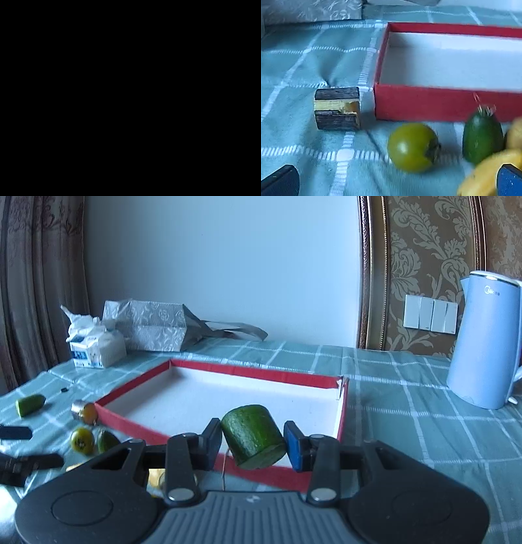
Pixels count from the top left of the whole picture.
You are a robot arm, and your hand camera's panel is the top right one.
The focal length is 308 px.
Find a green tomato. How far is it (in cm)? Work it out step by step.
Pixel: (412, 152)
Edges: (387, 148), (438, 148)
Apparent size = 438 − 387 = 51 px
Physical size ≈ 3.4 cm
Depth = focal length × physical size / apparent size = 308 × 3.4 / 51 = 20.5 cm
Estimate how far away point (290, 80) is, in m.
0.33
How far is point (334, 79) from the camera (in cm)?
32.9
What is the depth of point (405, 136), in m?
0.20
